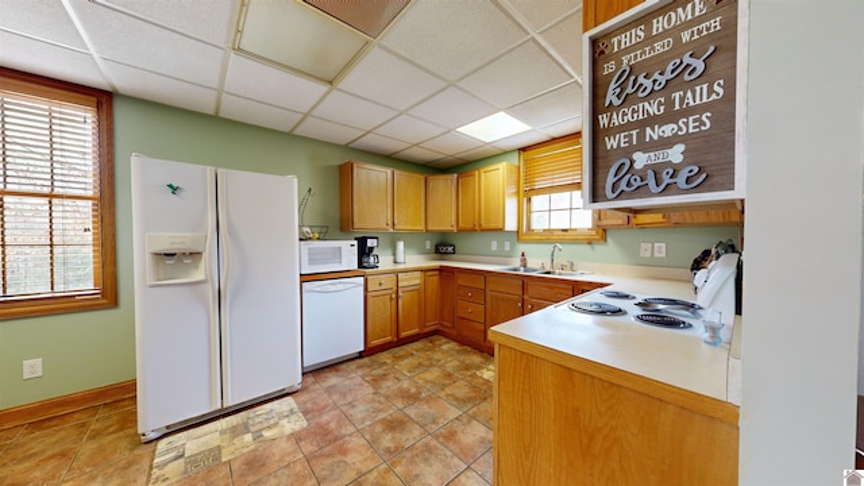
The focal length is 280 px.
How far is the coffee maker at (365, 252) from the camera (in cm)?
334.7
